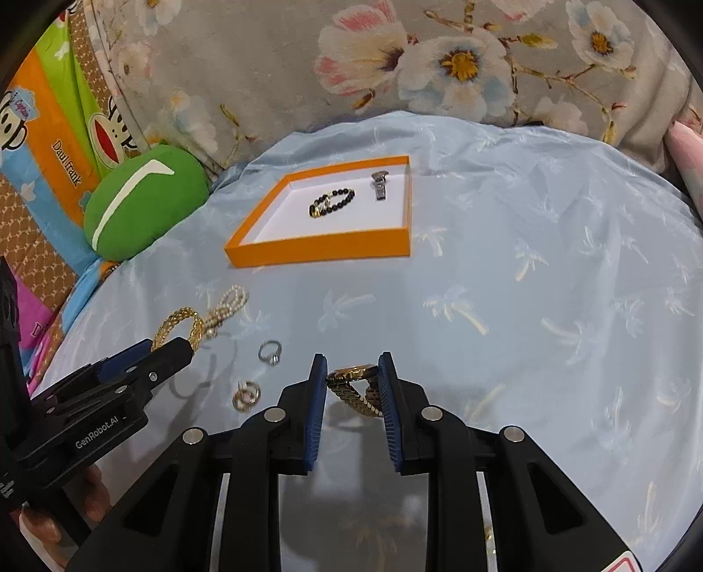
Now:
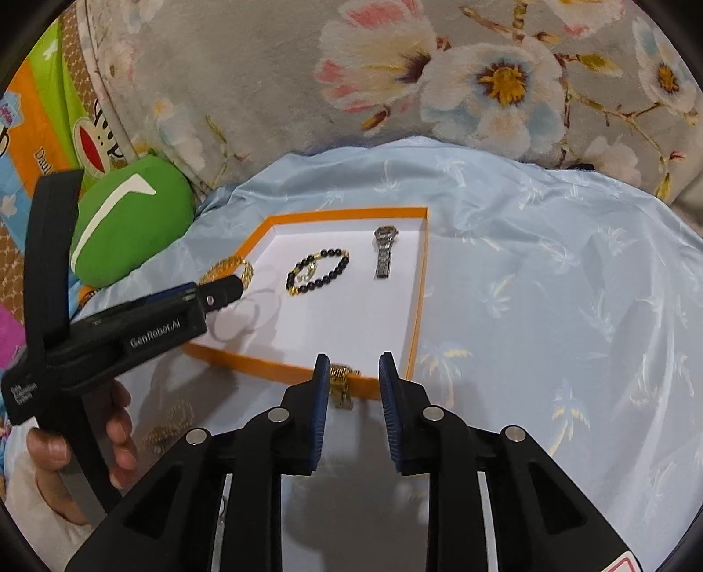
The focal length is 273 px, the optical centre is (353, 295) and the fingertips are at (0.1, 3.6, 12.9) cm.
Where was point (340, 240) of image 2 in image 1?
[345, 184]
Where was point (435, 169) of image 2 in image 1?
[412, 130]
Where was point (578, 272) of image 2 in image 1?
[526, 186]
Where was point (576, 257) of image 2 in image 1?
[524, 177]
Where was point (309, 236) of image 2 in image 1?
[320, 185]
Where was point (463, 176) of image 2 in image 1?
[434, 133]
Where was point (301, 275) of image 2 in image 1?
[319, 206]
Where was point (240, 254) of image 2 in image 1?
[262, 206]
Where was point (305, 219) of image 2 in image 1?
[316, 173]
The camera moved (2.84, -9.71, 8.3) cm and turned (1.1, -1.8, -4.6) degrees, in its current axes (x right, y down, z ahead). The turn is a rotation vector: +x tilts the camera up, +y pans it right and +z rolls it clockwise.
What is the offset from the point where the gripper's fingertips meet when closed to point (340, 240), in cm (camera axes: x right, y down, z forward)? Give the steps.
Match in image 1: (345, 184)
Lens distortion: too large to triangulate
Estimated depth ≈ 31.4 cm
Right of the camera ≈ -1.5 cm
Down from the camera ≈ -6.5 cm
From the fingertips = (right, down, depth) − fingertips = (-1.5, -6.5, 31.4) − (0.1, 3.6, 12.9) = (-1.6, -10.1, 18.5) cm
Between the fingers? no
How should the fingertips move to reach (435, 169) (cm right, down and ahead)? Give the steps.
Match in image 1: (412, 130)
Lens distortion: too large to triangulate
Estimated depth ≈ 29.1 cm
Right of the camera ≈ 9.8 cm
Down from the camera ≈ -15.1 cm
From the fingertips = (right, down, depth) − fingertips = (9.8, -15.1, 29.1) − (0.1, 3.6, 12.9) = (9.7, -18.7, 16.2) cm
Between the fingers? no
